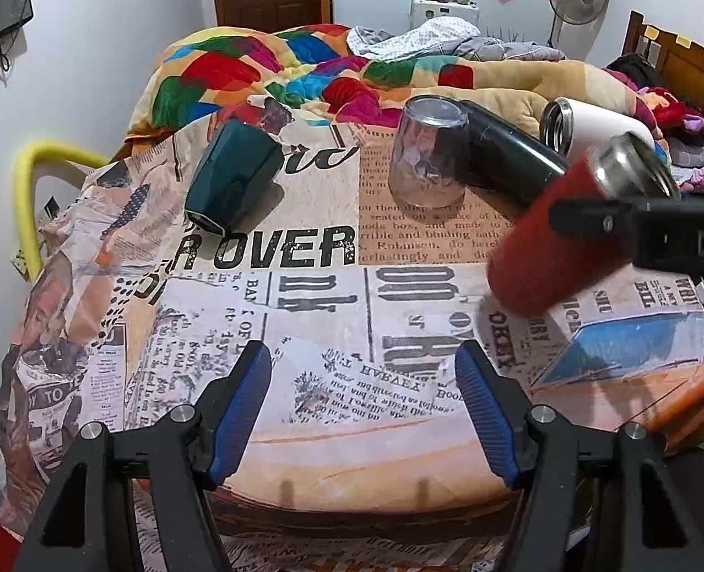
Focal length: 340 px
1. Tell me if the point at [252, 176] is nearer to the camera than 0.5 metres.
yes
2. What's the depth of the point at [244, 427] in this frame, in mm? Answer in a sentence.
From the viewpoint of this photo, the point at [244, 427] is 88 millimetres away.
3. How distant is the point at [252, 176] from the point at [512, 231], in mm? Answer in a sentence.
The direct distance between the point at [512, 231] and the point at [252, 176] works out to 210 millimetres.
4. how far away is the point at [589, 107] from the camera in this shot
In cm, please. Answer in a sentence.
The distance from the camera to the point at [589, 107] is 26.2 centimetres.
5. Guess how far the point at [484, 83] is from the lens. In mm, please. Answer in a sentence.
The point at [484, 83] lies at roughly 626 millimetres from the camera.
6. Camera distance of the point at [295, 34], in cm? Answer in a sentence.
The depth of the point at [295, 34] is 81.9 centimetres.
